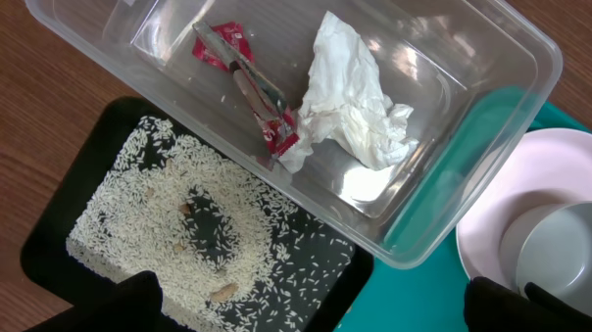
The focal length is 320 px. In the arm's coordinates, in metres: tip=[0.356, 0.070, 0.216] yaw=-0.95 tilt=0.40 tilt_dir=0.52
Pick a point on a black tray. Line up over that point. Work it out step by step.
Black tray: pixel (53, 269)
Where the gripper would land: (304, 199)
Offset right in the picture ≈ -0.237 m
Offset up in the picture ≈ -0.067 m
Picture right, in the arm's axes = (cos(yaw), sin(yaw)) = (cos(-0.95), sin(-0.95)) = (0.582, -0.813)
Picture up, in the arm's axes = (-sin(yaw), cos(yaw)) = (0.813, 0.582)
Move = offset right × picture right + offset up × picture up = -0.237 × (0.582, -0.813) + (-0.067) × (0.813, 0.582) = (-0.192, 0.154) m
Goal = tip + move = (0.356, 0.070) + (-0.192, 0.154) = (0.164, 0.224) m
Distance to move = √((-0.192)² + 0.154²) = 0.246 m
Lined up already (within 0.02 m)? 0.246 ≥ 0.02, so no
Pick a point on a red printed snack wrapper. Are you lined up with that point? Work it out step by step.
Red printed snack wrapper: pixel (229, 29)
Where the gripper would land: (304, 199)
Offset right in the picture ≈ -0.068 m
Offset up in the picture ≈ 0.154 m
Picture right, in the arm's axes = (cos(yaw), sin(yaw)) = (cos(-0.95), sin(-0.95)) = (0.582, -0.813)
Picture up, in the arm's axes = (-sin(yaw), cos(yaw)) = (0.813, 0.582)
Move = offset right × picture right + offset up × picture up = -0.068 × (0.582, -0.813) + 0.154 × (0.813, 0.582) = (0.086, 0.145) m
Goal = tip + move = (0.356, 0.070) + (0.086, 0.145) = (0.442, 0.215) m
Distance to move = √(0.086² + 0.145²) = 0.169 m
Lined up (within 0.02 m)? 0.169 ≥ 0.02, so no
